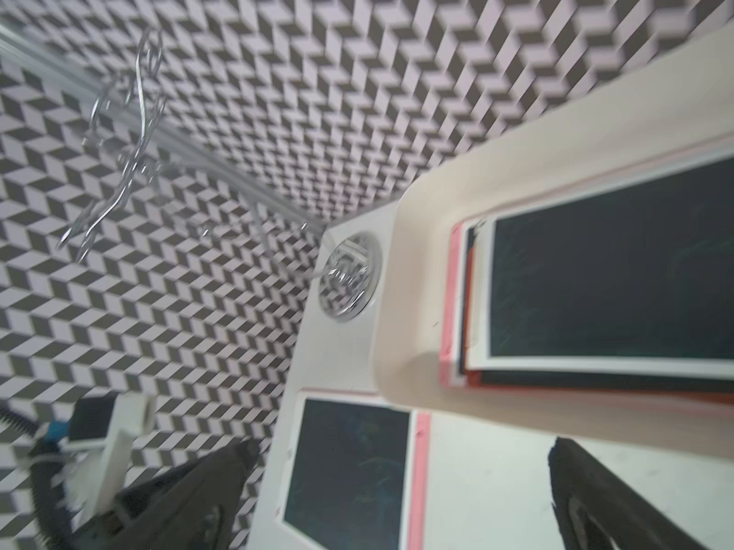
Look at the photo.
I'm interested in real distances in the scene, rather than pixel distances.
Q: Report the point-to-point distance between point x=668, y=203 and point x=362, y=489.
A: 0.386m
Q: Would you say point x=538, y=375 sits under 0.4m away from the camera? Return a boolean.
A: true
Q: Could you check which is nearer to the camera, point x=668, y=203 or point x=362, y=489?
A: point x=668, y=203
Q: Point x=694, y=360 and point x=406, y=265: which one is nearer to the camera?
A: point x=694, y=360
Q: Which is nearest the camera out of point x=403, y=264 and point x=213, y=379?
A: point x=403, y=264
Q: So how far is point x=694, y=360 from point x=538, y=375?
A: 0.094m
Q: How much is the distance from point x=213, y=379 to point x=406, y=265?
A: 0.439m
